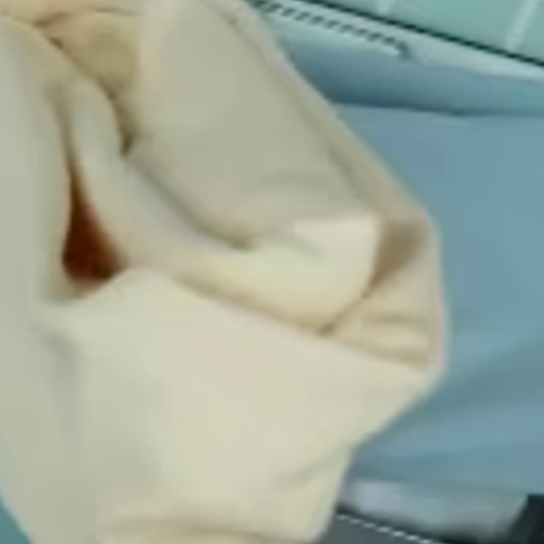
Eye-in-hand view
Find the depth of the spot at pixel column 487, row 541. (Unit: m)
0.453 m
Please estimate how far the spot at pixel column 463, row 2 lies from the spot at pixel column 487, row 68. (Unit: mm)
28 mm
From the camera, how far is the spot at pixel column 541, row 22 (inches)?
15.5 in
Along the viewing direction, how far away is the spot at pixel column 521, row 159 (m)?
0.401 m
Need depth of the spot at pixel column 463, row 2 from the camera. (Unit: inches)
15.5 in
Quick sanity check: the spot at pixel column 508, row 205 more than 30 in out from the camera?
nope
